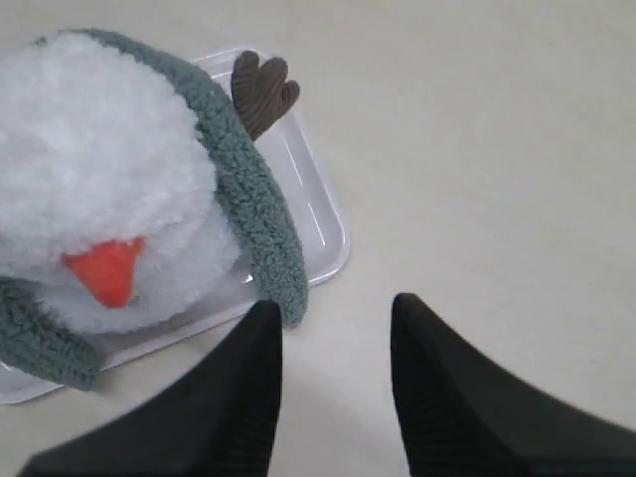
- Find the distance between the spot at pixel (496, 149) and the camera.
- 38.8 centimeters
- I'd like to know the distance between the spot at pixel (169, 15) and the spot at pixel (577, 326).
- 38.9 centimeters
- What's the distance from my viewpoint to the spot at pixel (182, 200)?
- 20.6 centimeters
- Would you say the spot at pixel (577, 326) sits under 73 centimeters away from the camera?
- yes
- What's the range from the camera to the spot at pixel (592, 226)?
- 37.7 centimeters
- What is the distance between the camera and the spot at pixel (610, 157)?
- 39.5 centimeters
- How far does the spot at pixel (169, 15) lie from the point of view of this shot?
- 39.2 centimeters
